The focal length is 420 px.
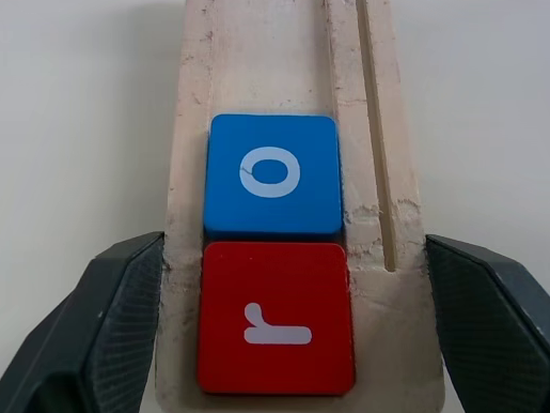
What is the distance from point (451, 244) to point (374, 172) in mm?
26

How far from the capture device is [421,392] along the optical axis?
3.33 inches

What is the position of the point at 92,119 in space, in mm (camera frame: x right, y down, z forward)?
(-60, -29, 137)

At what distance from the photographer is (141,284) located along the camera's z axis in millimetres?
79

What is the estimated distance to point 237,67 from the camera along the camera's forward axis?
0.122m

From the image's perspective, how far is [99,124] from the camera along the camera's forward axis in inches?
5.37

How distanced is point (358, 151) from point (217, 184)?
0.121ft

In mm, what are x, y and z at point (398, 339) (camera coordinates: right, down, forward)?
(27, 29, 90)

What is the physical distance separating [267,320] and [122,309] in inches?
1.21

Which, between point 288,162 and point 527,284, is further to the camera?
point 288,162

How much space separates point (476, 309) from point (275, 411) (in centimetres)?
4.4

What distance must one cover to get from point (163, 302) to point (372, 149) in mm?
63

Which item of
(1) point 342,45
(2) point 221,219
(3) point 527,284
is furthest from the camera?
(1) point 342,45

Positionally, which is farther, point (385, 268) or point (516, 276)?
point (385, 268)

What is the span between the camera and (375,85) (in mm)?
116

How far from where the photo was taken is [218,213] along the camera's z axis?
94 mm

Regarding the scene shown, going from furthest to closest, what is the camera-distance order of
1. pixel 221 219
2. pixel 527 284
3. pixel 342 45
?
1. pixel 342 45
2. pixel 221 219
3. pixel 527 284

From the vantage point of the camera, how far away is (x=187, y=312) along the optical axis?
0.090 m

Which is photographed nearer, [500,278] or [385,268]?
[500,278]

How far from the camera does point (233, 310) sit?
0.284 feet

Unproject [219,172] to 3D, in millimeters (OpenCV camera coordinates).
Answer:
(-13, -8, 99)

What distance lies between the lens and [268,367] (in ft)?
0.272

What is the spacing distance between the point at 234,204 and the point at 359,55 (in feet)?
0.199
